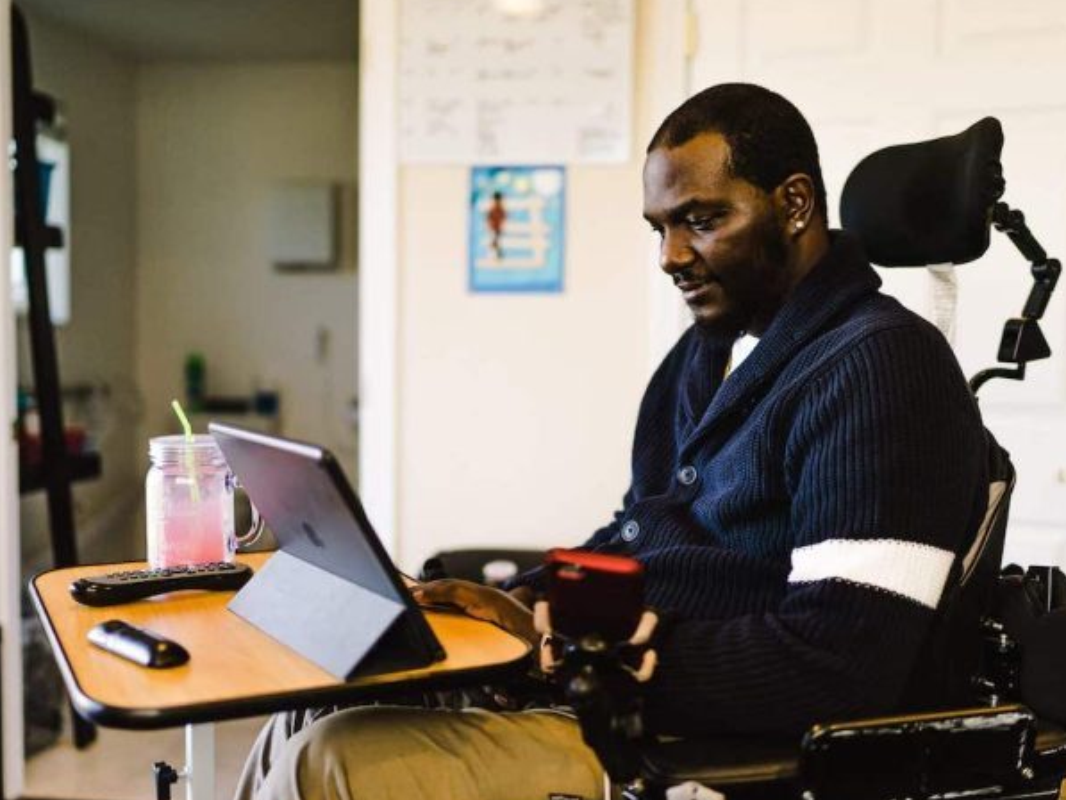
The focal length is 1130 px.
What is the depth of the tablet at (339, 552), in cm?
116.8
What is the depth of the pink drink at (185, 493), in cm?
150.5
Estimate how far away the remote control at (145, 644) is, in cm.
113.1
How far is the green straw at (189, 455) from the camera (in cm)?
146.7
